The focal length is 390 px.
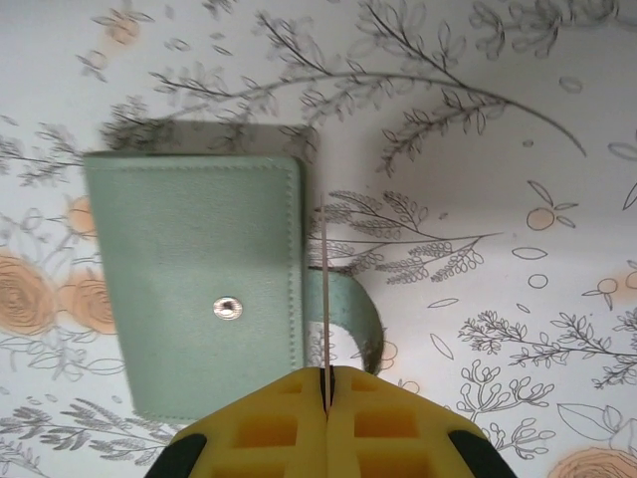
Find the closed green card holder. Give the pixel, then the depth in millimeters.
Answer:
(194, 289), 136 millimeters

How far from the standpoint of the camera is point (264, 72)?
125 millimetres

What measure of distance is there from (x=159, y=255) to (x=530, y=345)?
13.8cm

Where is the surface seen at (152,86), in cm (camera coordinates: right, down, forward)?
(-5.7, -5.2, 13.1)

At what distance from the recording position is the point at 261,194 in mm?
123

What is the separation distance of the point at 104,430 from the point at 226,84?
17.4 centimetres

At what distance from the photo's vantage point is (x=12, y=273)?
0.539 ft

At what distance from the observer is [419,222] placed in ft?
0.442

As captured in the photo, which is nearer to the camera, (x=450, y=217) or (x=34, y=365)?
(x=450, y=217)

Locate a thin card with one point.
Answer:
(324, 289)

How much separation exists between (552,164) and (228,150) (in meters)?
0.107

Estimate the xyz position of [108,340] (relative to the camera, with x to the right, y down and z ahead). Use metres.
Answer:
(-0.093, 0.044, 0.169)

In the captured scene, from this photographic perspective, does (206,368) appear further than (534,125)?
Yes

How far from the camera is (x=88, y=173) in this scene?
0.125 meters

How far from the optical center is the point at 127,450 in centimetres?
19.0

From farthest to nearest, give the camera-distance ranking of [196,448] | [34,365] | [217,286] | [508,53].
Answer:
[34,365] > [217,286] > [508,53] > [196,448]

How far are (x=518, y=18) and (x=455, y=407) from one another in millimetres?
141

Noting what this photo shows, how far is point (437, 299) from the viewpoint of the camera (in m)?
0.143

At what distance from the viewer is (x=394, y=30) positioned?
4.60 inches
